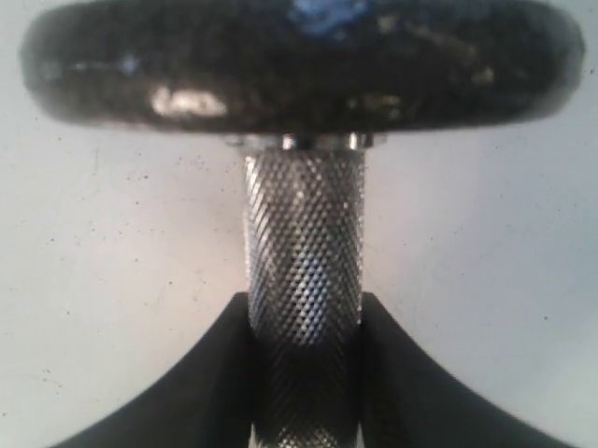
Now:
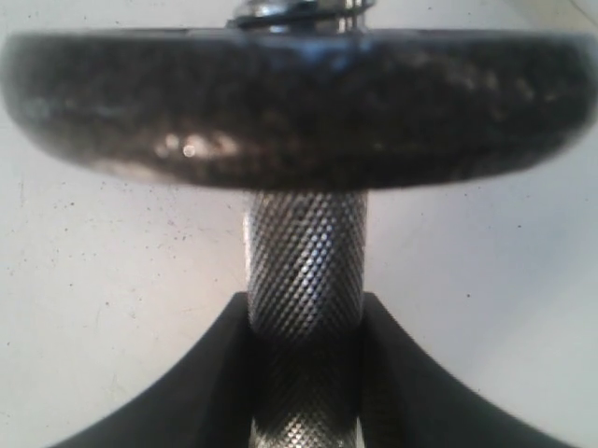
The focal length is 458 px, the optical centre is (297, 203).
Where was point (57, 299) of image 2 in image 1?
[120, 273]
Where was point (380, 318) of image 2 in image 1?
on the gripper
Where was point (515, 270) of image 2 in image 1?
out of view
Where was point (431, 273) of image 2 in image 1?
[508, 289]
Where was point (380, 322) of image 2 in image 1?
on the gripper
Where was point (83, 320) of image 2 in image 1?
[144, 298]
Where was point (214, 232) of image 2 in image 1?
hidden
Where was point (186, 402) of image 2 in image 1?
on the gripper
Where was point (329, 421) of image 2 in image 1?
moved
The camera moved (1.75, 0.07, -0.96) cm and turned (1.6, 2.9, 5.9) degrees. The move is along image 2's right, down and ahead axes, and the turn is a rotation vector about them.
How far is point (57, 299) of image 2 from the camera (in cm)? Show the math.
In image 1: (120, 273)
Lens distortion: small
Without the rotation = (120, 273) rotated by (-1.6, -2.9, -5.9) degrees = (101, 307)
Shift in x = 101 - 57 = 44 px
Pixels from centre = 101 - 297 = -196 px
Depth = (focal length * move right - pixels from centre * move ahead) / shift = (458 * 1.75 - (-196) * (-0.96)) / 44 = (801.5 - 188.16) / 44 = 613.34 / 44 = 13.9 cm
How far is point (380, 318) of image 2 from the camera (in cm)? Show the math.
In image 1: it moves with the camera, so can't triangulate
Depth ≈ 10.0 cm
